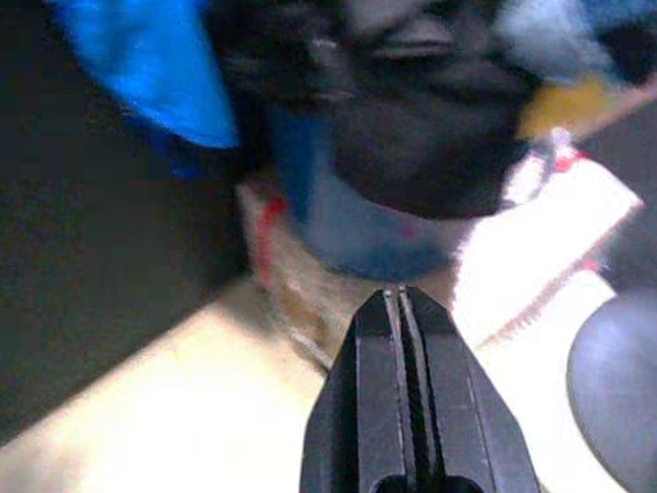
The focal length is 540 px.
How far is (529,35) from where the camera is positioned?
0.841ft

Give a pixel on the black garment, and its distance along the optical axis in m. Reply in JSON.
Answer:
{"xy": [415, 83], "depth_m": 0.274}

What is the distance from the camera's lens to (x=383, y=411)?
7.4 cm

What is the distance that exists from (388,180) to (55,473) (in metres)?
0.694

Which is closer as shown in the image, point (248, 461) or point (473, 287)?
point (473, 287)

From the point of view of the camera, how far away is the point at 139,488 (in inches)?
29.12

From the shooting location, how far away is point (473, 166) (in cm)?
32.0

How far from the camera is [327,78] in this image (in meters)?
0.290

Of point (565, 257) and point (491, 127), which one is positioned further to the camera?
point (565, 257)

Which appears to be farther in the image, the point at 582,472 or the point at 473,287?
the point at 582,472

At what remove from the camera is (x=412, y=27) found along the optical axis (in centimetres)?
24.9

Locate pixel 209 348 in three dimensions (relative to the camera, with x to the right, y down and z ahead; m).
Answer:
(-0.181, 0.155, 0.828)

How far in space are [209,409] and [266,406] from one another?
0.273 ft

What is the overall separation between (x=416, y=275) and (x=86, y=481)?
0.544m

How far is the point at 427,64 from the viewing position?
267mm

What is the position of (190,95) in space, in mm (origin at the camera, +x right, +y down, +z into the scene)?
(-87, -95, 340)

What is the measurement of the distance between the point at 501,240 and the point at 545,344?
11.56 inches

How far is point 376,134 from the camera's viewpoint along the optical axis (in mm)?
298
